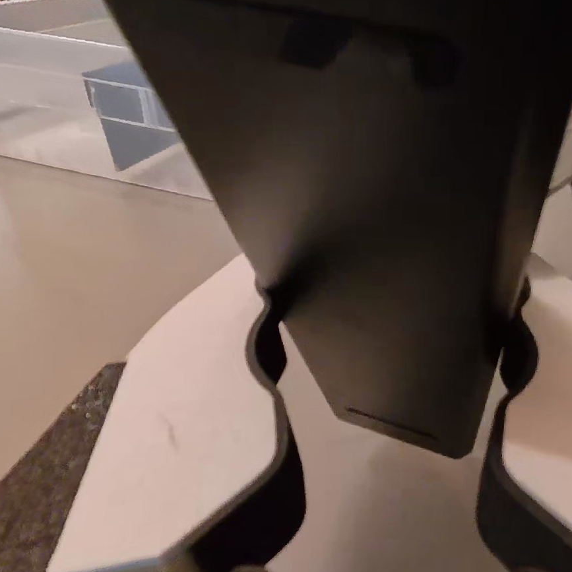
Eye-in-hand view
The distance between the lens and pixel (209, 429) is 8 cm.
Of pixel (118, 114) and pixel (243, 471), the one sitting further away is pixel (118, 114).
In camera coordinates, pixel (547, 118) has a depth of 5 cm.
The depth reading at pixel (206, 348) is 10 cm.
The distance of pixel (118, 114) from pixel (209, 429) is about 37 cm.
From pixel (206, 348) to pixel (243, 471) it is 3 cm.
